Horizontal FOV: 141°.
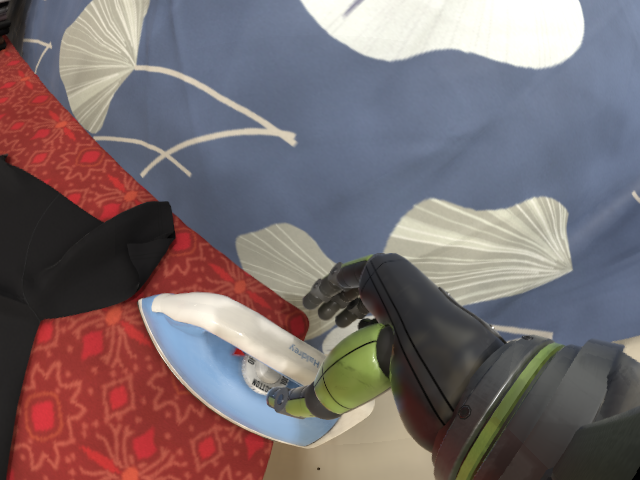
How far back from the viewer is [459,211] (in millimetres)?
284

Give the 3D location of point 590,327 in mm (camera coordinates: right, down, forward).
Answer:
(335, 108, 184)

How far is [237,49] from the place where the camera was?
221 mm

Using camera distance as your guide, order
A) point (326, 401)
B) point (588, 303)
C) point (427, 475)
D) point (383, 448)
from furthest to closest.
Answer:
point (383, 448) → point (427, 475) → point (588, 303) → point (326, 401)

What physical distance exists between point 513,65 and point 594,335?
1.070 feet

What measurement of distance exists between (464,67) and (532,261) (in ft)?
0.967

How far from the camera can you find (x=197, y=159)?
1.037 feet

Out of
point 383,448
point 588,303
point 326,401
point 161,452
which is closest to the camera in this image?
point 326,401

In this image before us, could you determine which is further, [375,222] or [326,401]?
[375,222]

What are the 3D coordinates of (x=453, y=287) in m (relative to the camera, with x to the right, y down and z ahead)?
(0.208, 0.074, 0.366)

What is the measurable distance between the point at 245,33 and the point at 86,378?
378 millimetres

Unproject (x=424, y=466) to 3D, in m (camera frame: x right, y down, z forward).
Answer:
(0.149, 0.324, 0.252)

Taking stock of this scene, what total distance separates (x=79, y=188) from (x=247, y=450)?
1.214 ft

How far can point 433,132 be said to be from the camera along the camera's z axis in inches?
9.57

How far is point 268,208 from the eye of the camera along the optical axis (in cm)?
35.1

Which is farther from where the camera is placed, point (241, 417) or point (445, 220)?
point (445, 220)

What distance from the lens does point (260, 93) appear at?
0.253m

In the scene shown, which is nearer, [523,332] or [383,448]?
[523,332]

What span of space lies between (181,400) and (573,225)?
0.549m

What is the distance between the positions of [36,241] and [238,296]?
26.5 centimetres

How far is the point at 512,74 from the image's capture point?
0.181 m

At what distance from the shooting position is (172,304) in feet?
0.624

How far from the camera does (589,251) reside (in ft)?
0.765
